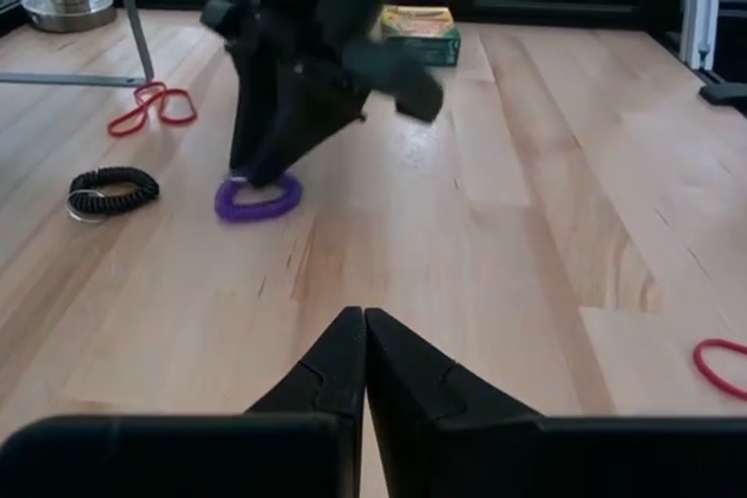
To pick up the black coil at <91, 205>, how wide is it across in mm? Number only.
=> 50
